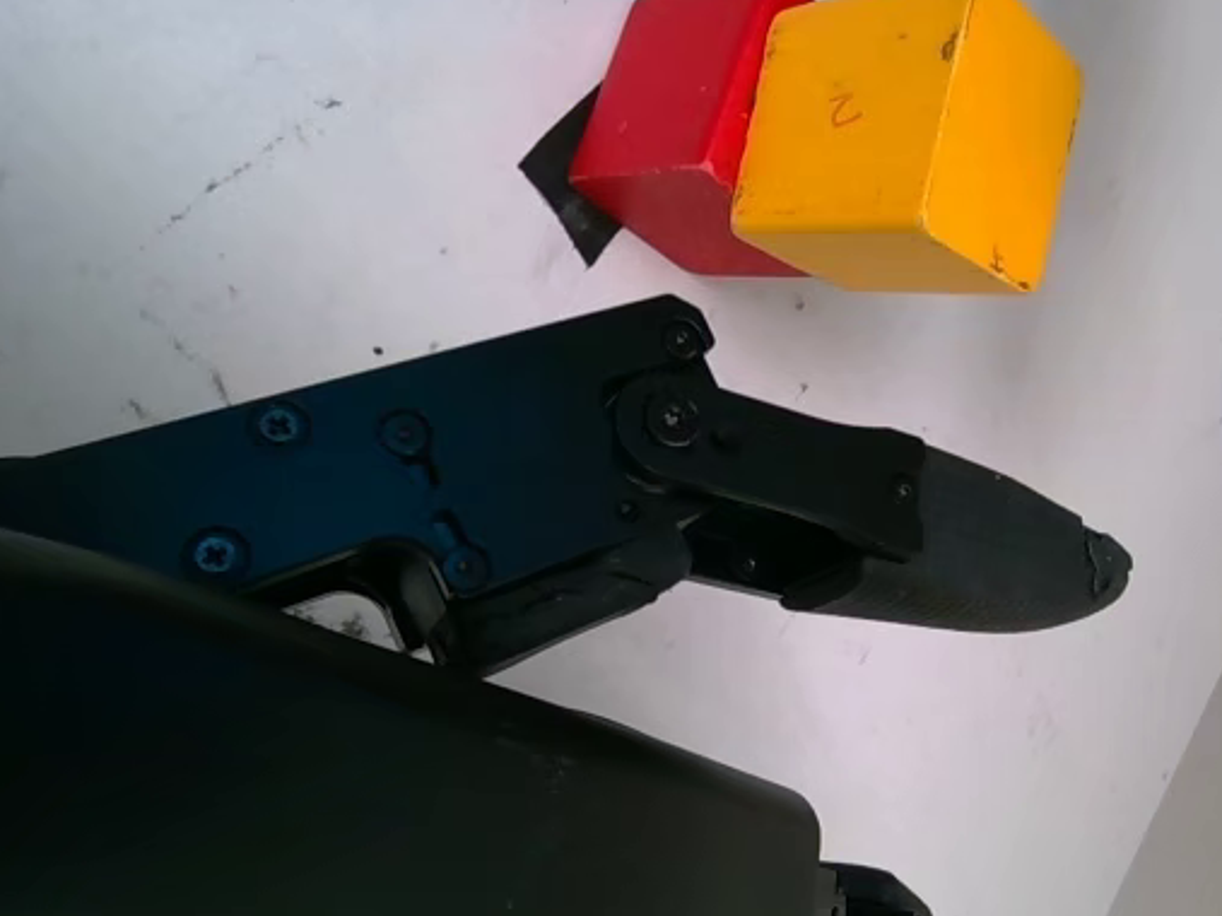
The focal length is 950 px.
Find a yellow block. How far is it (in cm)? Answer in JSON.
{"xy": [914, 121], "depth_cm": 16.7}
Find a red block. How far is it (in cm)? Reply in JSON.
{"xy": [661, 150], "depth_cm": 19.8}
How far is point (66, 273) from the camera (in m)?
0.158
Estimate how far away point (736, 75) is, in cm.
19.0
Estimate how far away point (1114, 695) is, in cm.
55.8
